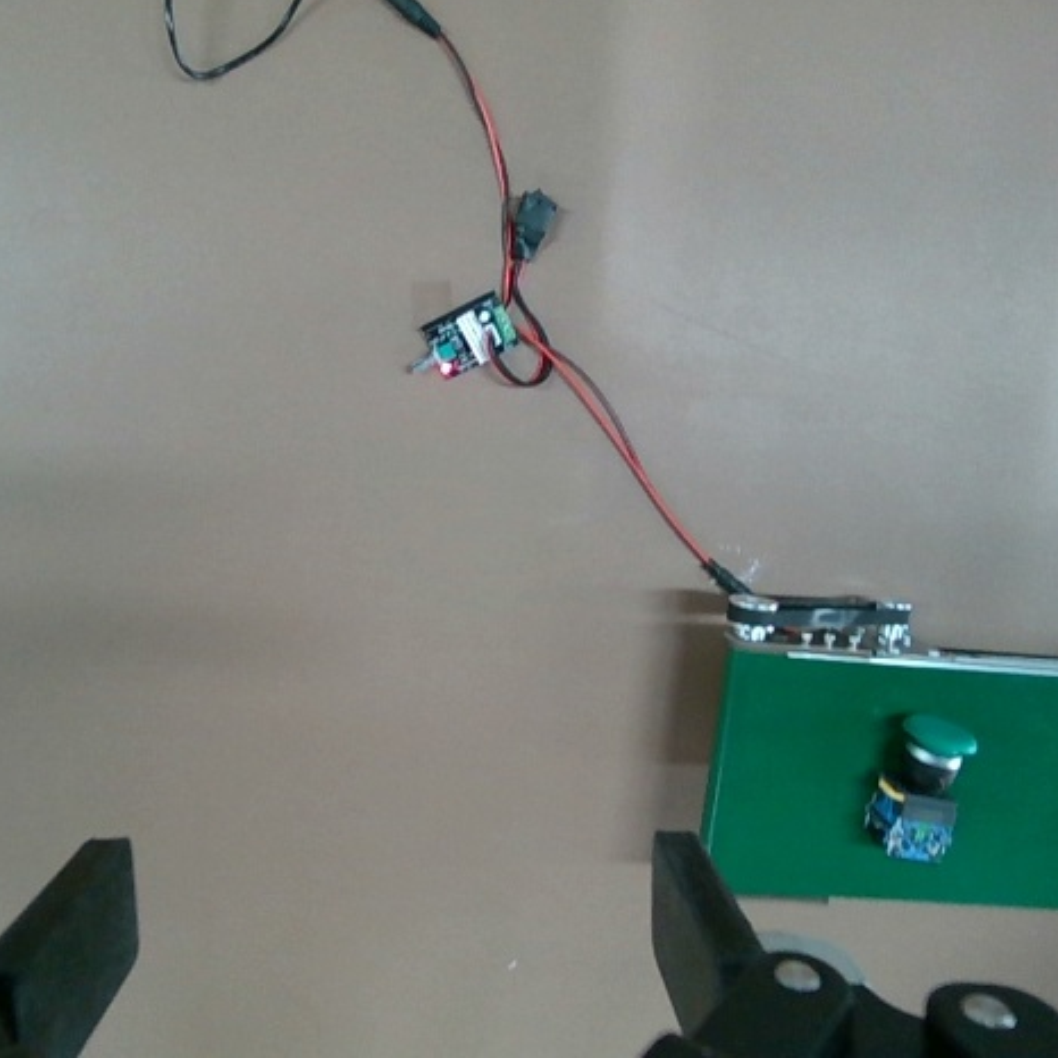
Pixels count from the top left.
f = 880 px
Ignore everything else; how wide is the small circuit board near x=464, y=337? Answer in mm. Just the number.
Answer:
34
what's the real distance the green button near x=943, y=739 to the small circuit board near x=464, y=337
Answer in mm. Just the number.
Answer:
362
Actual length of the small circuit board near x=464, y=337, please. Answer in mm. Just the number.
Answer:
64
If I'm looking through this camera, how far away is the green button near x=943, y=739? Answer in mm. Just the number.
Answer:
503
